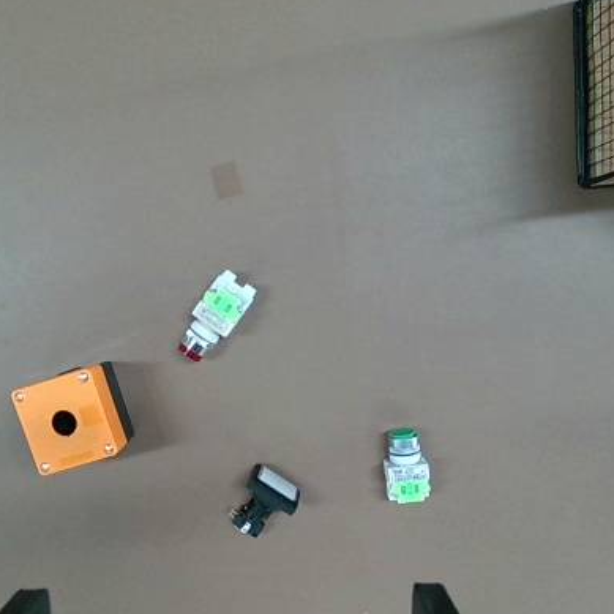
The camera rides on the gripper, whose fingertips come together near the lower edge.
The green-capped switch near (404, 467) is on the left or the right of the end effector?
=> Right
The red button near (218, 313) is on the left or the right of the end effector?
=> Left
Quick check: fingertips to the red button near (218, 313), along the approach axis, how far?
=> 14.8 inches
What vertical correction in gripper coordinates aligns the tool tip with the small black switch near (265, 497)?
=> Down 3.5 inches
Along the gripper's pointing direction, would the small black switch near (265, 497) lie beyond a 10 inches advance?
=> Yes
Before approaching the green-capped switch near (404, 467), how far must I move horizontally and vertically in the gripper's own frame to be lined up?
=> Right 4.9 inches, then down 2.4 inches
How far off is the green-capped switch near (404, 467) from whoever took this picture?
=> 21.5 inches
